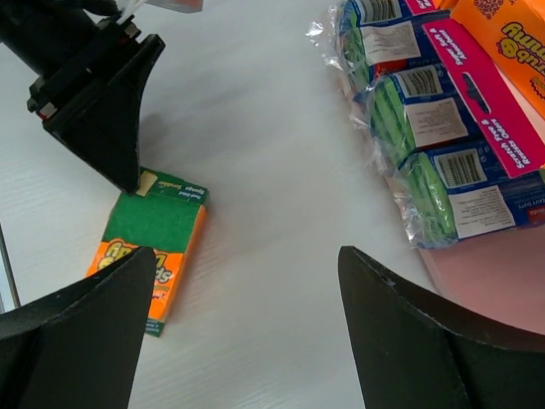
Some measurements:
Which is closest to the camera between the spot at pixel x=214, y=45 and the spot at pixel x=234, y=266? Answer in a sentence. It looks like the spot at pixel x=234, y=266 is nearer.
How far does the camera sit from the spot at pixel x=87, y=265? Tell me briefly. Estimated at 346mm.
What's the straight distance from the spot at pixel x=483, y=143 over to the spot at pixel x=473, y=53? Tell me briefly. Close to 127mm.
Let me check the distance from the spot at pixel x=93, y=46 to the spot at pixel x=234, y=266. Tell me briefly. Estimated: 213mm.
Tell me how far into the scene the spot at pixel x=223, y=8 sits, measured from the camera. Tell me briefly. 450mm or so.
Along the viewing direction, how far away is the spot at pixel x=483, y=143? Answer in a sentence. The spot at pixel x=483, y=143 sits about 328mm away.
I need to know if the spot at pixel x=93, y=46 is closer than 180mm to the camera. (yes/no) No
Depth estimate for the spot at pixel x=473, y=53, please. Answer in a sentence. The spot at pixel x=473, y=53 sits about 223mm away.
